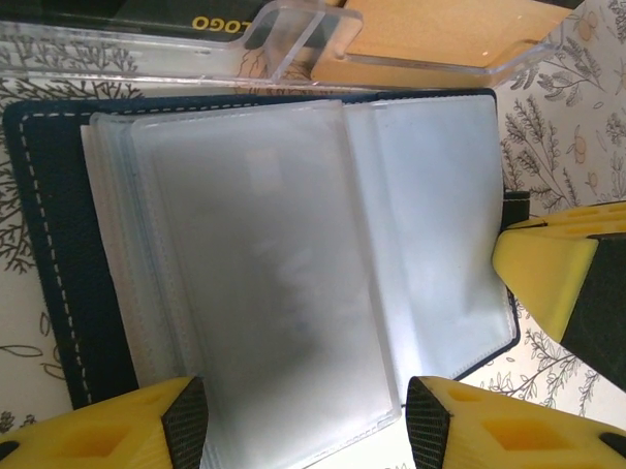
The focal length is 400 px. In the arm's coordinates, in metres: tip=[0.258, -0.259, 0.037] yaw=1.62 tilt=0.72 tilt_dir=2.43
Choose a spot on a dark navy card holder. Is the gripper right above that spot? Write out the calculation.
Dark navy card holder: pixel (48, 258)
Going straight down, the gripper lands at: (279, 382)
Error right in the image: about -0.052 m
Error up in the image: about 0.033 m
Image right, in the arm's axes = (cos(yaw), sin(yaw)) = (cos(1.62), sin(1.62)) = (-0.049, 0.999)
Image up, in the arm's axes = (-sin(yaw), cos(yaw)) = (-0.999, -0.049)
Move = error right * image right + error up * image up = -0.052 * (-0.049, 0.999) + 0.033 * (-0.999, -0.049) = (-0.030, -0.054) m
Goal = tip + move = (0.258, -0.259) + (-0.030, -0.054) = (0.228, -0.313) m
Distance to move = sqrt((-0.030)^2 + (-0.054)^2) = 0.062 m
Lined up (within 0.02 m)? 0.062 >= 0.02, so no
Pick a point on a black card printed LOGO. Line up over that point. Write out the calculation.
Black card printed LOGO: pixel (171, 16)
Going straight down, the gripper lands at: (279, 382)
Error right in the image: about -0.028 m
Error up in the image: about 0.088 m
Image right, in the arm's axes = (cos(yaw), sin(yaw)) = (cos(1.62), sin(1.62)) = (-0.049, 0.999)
Image up, in the arm's axes = (-sin(yaw), cos(yaw)) = (-0.999, -0.049)
Move = error right * image right + error up * image up = -0.028 * (-0.049, 0.999) + 0.088 * (-0.999, -0.049) = (-0.087, -0.032) m
Goal = tip + move = (0.258, -0.259) + (-0.087, -0.032) = (0.171, -0.291) m
Distance to move = sqrt((-0.087)^2 + (-0.032)^2) = 0.093 m
Lined up before the move (within 0.02 m)? 0.093 >= 0.02, so no
